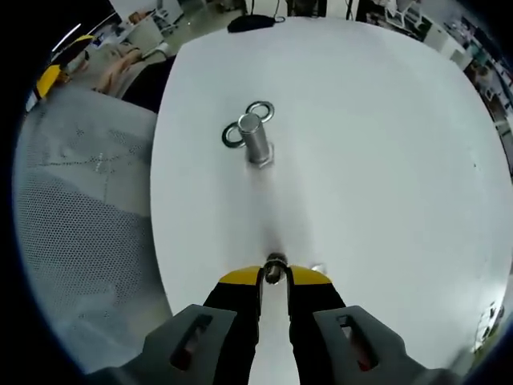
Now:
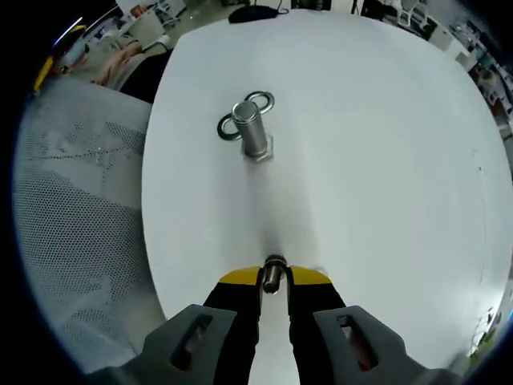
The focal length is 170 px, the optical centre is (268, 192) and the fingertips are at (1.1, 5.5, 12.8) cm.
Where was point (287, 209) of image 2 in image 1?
[287, 209]
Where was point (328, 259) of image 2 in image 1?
[327, 259]
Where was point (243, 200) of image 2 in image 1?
[247, 202]
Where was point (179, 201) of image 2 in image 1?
[187, 205]
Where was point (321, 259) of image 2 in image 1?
[321, 259]
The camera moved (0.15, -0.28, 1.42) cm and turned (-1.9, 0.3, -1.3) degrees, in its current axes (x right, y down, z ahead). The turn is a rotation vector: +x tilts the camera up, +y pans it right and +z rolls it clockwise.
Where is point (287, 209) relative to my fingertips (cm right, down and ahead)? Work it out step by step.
Match in image 1: (287, 209)
Lens distortion: small
Corrected for the turn = (287, 209) rotated by (1.9, -0.3, 1.3) degrees = (286, 204)
Disparity in y = 204 - 209 = -5 px, too small to triangulate
Estimated depth ≈ 14.7 cm
Right of the camera = (x - centre x) × depth / focal length = (287 - 268) × 14.7 / 170 = 1.6 cm
Down from the camera = (y - centre y) × depth / focal length = (209 - 192) × 14.7 / 170 = 1.5 cm
Offset = (right, down, depth) - fingertips = (1.6, 1.5, 14.7) - (1.1, 5.5, 12.8) = (0.5, -4.0, 1.9) cm
Between the fingers? no
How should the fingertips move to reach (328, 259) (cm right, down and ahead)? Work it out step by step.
Match in image 1: (327, 259)
Lens distortion: small
Corrected for the turn = (327, 259) rotated by (1.9, -0.3, 1.3) degrees = (324, 254)
Disparity in y = 254 - 259 = -5 px, too small to triangulate
Estimated depth ≈ 13.6 cm
Right of the camera ≈ 5.3 cm
Down from the camera ≈ 6.0 cm
Offset = (right, down, depth) - fingertips = (5.3, 6.0, 13.6) - (1.1, 5.5, 12.8) = (4.2, 0.5, 0.8) cm
Between the fingers? maybe
